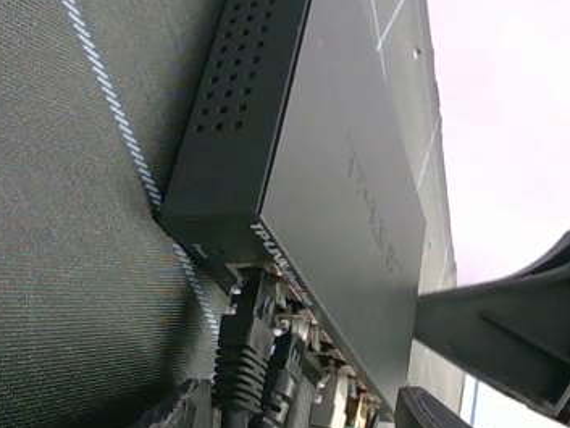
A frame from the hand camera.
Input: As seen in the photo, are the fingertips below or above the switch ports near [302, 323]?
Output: In the photo, the fingertips are below the switch ports near [302, 323].
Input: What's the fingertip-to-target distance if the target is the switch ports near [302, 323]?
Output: My estimate: 1.0 in.
